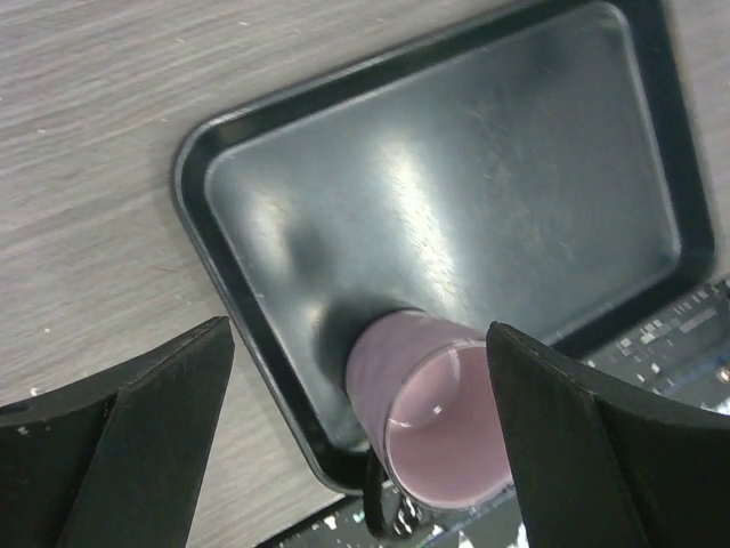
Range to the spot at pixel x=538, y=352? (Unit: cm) 11.1 cm.
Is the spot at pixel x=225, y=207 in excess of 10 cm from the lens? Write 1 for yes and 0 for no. 1
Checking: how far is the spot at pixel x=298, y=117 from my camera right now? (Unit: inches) 10.0 in.
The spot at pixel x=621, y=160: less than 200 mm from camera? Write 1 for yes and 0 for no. 0
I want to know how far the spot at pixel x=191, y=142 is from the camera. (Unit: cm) 22.3 cm.
